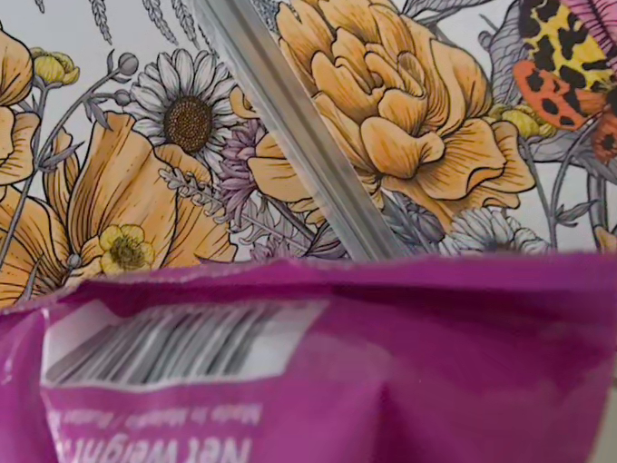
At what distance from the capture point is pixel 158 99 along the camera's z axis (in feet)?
2.035

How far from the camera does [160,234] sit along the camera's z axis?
639 millimetres

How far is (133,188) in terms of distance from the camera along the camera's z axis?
61.9 centimetres

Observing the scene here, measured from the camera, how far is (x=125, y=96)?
603 millimetres

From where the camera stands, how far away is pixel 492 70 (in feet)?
1.462

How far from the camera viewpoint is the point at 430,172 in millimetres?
592

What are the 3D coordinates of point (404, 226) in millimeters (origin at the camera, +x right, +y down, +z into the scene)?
(99, -1, 708)

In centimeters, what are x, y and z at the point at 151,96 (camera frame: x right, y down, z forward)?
(-16.4, -12.6, 61.6)

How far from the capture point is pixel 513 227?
1.818ft

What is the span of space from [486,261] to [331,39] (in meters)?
0.512

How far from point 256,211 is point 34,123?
0.834 ft

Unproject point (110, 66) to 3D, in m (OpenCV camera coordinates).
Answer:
(-0.200, -0.150, 0.592)

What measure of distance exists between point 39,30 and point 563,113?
44.4 centimetres

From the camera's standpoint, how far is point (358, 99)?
0.598 metres

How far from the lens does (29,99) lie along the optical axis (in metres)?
0.557
